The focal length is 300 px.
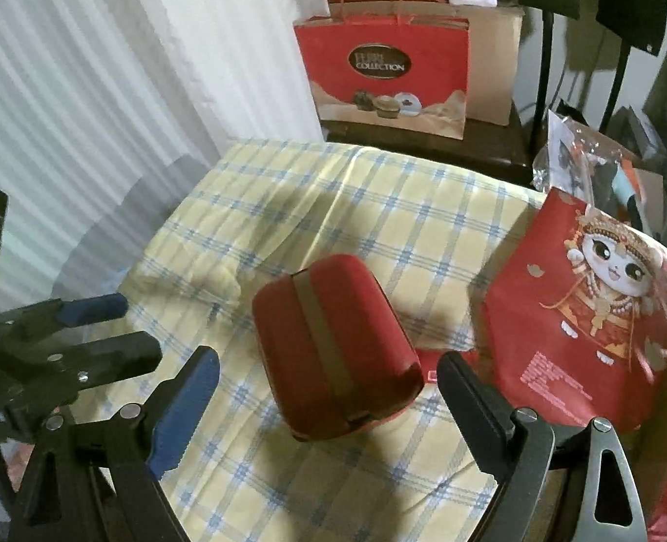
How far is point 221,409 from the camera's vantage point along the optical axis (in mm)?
185

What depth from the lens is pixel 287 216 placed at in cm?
25.9

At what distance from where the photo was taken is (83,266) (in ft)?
1.299

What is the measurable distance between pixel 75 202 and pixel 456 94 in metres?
0.666

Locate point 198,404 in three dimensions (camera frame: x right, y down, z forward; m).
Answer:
(-0.045, 0.045, 0.086)

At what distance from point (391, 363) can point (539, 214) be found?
0.582 ft

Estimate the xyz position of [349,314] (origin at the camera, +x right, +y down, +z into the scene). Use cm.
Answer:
(0.7, 1.8, 12.6)

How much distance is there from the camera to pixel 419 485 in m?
0.140

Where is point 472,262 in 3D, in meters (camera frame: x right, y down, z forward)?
(0.102, -0.006, 0.204)

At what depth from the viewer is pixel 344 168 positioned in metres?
0.275

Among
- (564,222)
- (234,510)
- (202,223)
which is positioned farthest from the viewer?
(202,223)

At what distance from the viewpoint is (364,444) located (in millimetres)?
160

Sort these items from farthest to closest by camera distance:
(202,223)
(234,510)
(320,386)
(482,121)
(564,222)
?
(482,121) > (202,223) > (564,222) > (234,510) > (320,386)

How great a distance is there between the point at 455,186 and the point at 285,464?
0.251 meters

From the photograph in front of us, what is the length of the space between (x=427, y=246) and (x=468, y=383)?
14.6 centimetres

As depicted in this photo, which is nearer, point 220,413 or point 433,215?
point 220,413

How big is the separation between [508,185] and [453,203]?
6.3cm

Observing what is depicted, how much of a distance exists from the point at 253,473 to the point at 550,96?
1086mm

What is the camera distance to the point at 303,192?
269mm

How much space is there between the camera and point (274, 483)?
0.505 feet

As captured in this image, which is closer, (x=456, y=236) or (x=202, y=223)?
(x=456, y=236)

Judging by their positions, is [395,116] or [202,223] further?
[395,116]

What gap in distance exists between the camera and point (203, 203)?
0.297 metres
